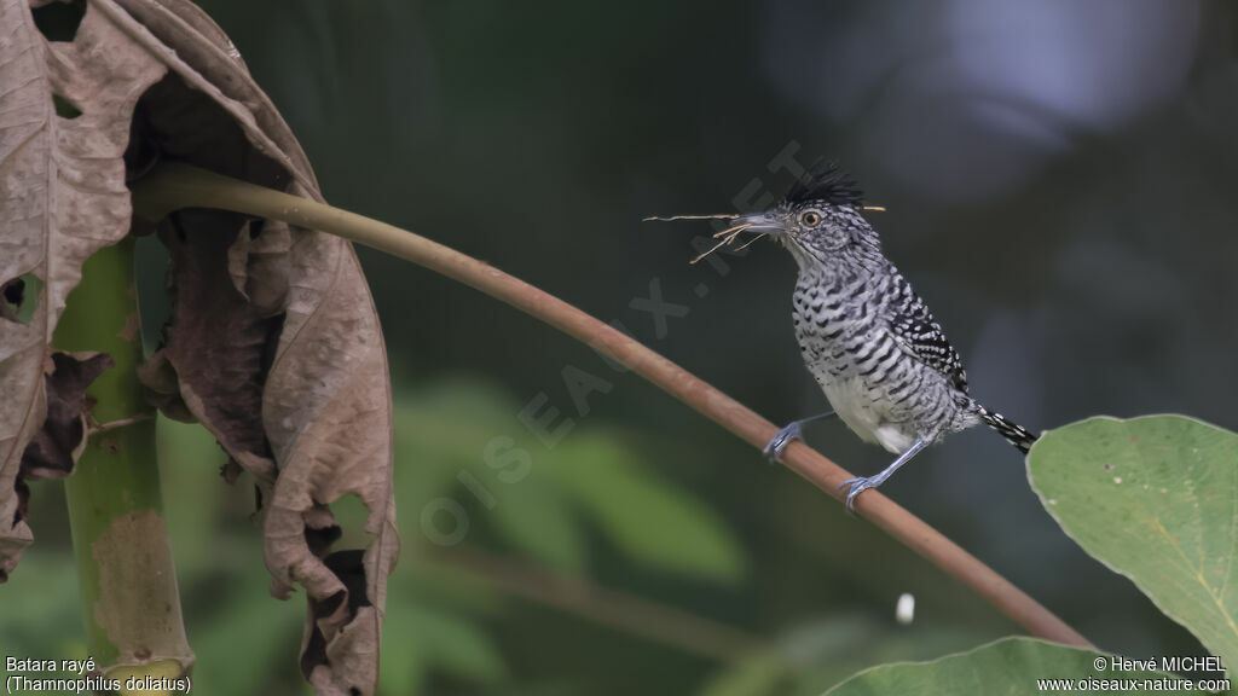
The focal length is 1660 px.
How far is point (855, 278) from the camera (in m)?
0.71
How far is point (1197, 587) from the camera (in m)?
0.48
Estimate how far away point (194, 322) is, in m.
0.57
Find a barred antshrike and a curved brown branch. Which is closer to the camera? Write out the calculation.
Barred antshrike: at (867, 330), depth ≈ 71.3 cm
Curved brown branch: at (609, 342), depth ≈ 51.2 cm
Compare the depths: 51.2 < 71.3
Closer: curved brown branch
